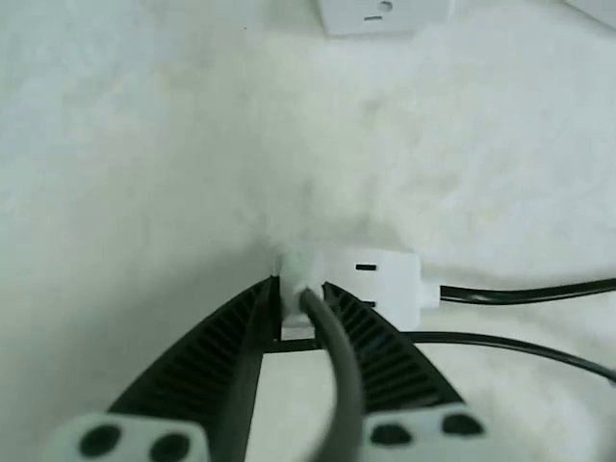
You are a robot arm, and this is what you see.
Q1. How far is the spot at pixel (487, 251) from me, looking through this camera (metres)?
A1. 0.159 metres

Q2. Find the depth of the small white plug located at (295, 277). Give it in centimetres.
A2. 13.7 centimetres

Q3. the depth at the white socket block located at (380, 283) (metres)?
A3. 0.155 metres

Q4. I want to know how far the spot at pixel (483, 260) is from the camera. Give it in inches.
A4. 6.3 inches

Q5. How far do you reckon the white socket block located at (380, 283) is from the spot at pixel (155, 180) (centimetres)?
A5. 9.2 centimetres

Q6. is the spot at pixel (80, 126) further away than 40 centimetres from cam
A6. no

